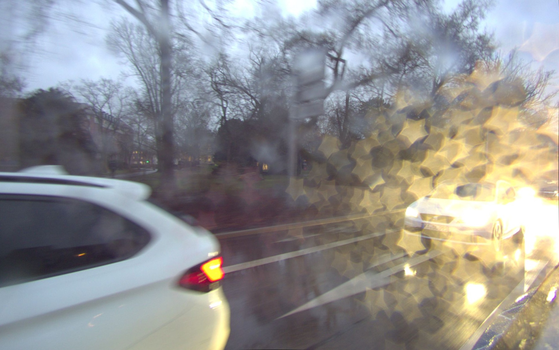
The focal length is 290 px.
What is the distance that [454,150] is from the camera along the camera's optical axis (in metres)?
23.6

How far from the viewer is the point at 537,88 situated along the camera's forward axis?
33987 mm

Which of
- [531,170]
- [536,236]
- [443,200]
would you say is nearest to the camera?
[443,200]

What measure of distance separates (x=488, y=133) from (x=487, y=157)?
7.81 feet

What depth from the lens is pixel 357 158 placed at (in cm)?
1398

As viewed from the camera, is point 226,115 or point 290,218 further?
point 226,115

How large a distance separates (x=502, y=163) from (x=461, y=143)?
8913mm

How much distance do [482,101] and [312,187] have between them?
17503mm

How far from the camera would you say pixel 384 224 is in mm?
12798

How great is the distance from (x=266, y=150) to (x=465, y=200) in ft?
118

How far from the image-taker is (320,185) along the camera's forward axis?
12973mm

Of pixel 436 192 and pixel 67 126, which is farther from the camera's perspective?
pixel 67 126

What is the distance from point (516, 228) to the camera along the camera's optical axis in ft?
21.8

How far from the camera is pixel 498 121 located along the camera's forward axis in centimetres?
2306

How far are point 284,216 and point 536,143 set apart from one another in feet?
160

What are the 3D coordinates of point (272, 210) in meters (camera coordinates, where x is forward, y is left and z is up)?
(8.41, 0.09, -1.09)

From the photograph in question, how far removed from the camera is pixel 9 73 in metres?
5.08

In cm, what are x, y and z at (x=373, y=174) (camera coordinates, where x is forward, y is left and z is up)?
(1426, -484, -14)

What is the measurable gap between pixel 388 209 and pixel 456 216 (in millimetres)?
5652

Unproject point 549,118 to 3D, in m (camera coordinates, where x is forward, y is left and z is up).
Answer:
(33.30, -31.51, 5.90)

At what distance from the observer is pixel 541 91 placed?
3492cm

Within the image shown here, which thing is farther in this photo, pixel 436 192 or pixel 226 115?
pixel 226 115

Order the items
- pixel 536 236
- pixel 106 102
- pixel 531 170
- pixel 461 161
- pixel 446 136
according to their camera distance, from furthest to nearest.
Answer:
pixel 106 102, pixel 531 170, pixel 446 136, pixel 461 161, pixel 536 236
